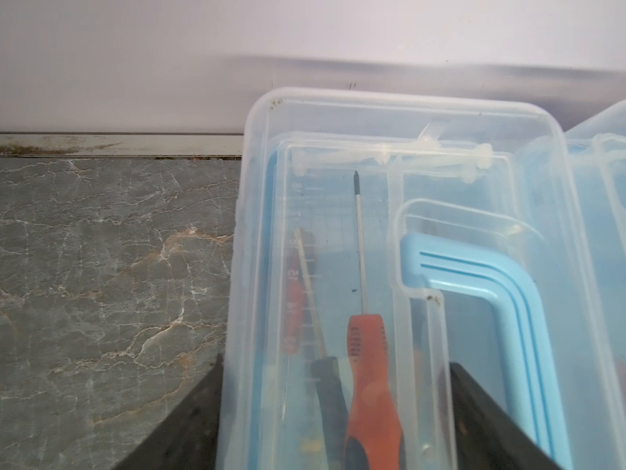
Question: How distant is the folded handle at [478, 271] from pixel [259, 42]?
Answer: 17.7 centimetres.

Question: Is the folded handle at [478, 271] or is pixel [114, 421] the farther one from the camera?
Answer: Pixel [114, 421].

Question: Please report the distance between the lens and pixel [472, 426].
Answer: 7.1 centimetres.

